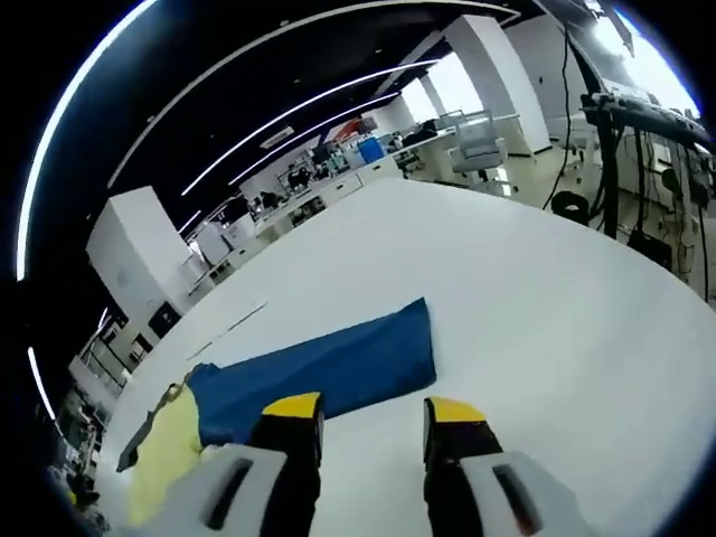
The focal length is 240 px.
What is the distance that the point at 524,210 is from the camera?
0.263 meters

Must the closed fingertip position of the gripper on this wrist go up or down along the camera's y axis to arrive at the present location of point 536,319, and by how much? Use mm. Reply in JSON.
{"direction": "up", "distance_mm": 30}

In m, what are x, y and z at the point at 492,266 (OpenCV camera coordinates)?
(0.124, -0.020, 0.216)

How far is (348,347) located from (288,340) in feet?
0.365

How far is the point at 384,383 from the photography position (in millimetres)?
174

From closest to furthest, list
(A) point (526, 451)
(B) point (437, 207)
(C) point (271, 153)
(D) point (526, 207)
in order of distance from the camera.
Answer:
(A) point (526, 451) < (D) point (526, 207) < (B) point (437, 207) < (C) point (271, 153)

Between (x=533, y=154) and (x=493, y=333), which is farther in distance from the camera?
(x=533, y=154)

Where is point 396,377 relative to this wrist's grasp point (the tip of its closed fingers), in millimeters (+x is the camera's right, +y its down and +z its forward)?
(9, 16, 46)

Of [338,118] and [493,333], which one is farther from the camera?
[338,118]

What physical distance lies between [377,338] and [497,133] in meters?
2.518

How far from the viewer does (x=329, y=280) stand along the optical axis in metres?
0.380

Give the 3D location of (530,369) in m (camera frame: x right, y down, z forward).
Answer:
(0.105, 0.055, 0.122)

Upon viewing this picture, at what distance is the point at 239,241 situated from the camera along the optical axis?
83.04 inches

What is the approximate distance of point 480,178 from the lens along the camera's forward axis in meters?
2.186

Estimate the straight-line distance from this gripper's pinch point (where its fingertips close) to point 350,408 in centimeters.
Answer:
6.5

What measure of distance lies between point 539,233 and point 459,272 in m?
0.112

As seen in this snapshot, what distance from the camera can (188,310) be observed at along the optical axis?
216.3 centimetres

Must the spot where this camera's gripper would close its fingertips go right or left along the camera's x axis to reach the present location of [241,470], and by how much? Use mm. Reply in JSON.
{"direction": "left", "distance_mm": 49}

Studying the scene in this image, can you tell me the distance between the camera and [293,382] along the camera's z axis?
0.734ft

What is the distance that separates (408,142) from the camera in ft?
6.841

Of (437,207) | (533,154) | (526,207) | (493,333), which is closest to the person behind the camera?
(493,333)

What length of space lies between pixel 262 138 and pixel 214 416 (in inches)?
242.62

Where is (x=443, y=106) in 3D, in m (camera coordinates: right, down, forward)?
(1.743, -4.271, 4.206)

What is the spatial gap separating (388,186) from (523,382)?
29.77 inches

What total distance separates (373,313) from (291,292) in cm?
22.5

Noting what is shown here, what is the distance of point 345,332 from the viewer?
251 millimetres

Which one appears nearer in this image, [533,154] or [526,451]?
[526,451]
